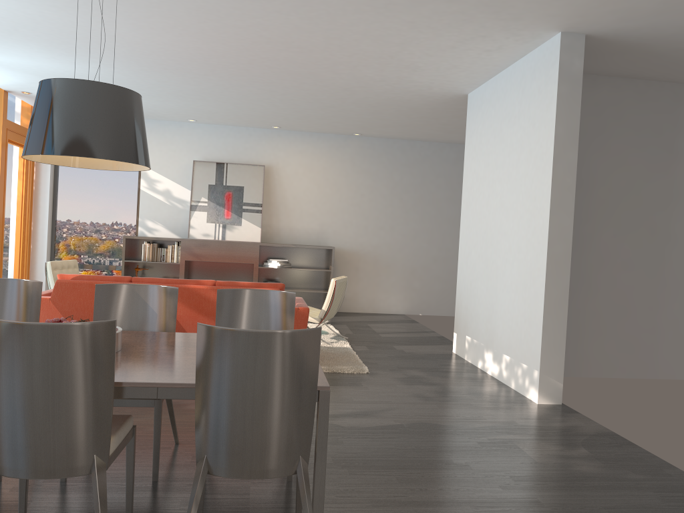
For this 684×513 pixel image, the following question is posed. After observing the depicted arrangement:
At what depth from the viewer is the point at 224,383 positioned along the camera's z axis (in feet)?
7.14

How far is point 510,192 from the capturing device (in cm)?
581

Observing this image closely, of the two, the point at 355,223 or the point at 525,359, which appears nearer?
the point at 525,359

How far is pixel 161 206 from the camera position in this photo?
10115 mm

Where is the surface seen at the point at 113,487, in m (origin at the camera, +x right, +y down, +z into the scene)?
(-1.14, 1.19, 2.97)

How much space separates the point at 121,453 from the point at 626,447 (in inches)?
129

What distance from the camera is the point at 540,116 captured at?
5.26 metres

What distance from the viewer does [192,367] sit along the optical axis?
103 inches

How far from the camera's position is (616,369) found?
626cm

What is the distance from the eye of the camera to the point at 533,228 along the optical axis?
5.29 meters

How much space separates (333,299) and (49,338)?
5.10 metres

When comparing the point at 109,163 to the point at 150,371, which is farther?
the point at 109,163

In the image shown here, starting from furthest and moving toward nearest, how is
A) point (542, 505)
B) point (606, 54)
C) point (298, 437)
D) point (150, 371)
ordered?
point (606, 54)
point (542, 505)
point (150, 371)
point (298, 437)

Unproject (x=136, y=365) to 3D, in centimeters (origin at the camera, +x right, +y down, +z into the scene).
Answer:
(-90, 50, 259)

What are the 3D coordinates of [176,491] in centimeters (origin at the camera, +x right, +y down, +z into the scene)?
(-83, 121, 297)

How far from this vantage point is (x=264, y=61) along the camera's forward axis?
6.31 metres

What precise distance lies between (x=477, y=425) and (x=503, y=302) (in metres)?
1.80

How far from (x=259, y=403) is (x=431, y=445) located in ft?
6.65

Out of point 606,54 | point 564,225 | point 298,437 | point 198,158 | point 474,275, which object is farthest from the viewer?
point 198,158

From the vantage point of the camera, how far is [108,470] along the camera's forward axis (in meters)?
3.18

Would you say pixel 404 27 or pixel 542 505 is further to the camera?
pixel 404 27

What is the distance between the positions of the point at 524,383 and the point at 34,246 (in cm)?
811

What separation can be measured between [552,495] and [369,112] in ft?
20.8
